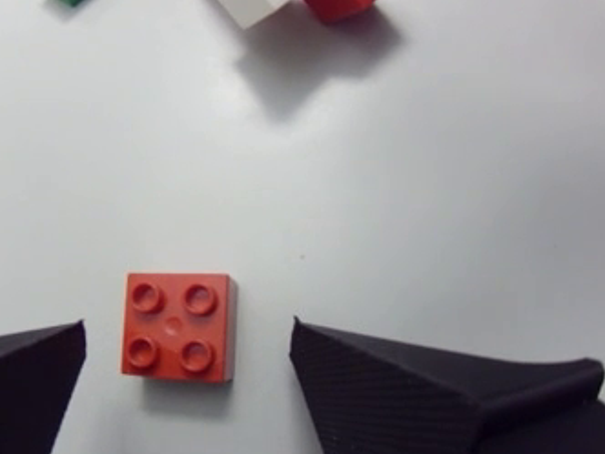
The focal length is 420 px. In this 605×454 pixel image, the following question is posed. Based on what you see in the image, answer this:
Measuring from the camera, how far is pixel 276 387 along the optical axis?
12.6cm

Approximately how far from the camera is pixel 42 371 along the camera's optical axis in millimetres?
79

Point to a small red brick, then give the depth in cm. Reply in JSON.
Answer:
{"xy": [181, 327], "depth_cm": 11.1}

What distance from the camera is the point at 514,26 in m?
0.168

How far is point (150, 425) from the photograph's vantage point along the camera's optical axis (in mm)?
120

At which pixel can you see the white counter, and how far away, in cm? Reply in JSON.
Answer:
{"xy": [496, 166], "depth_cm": 14.7}

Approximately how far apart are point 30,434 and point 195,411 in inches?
2.38

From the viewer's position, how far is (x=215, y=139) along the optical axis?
14.9 centimetres

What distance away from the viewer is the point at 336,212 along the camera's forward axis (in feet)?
0.464

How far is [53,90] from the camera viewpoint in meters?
0.157

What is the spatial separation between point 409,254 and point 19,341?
118 millimetres

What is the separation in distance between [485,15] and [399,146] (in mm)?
93

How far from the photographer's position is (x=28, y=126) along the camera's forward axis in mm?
152

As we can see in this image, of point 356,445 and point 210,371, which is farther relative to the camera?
point 210,371

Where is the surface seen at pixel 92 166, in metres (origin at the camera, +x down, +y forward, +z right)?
(-0.024, 0.146, -0.082)

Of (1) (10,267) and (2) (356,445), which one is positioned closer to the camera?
(2) (356,445)

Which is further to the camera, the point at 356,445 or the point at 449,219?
the point at 449,219

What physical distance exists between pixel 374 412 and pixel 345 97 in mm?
115

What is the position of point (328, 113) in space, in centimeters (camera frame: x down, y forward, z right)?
(-4.2, 15.2, 1.1)
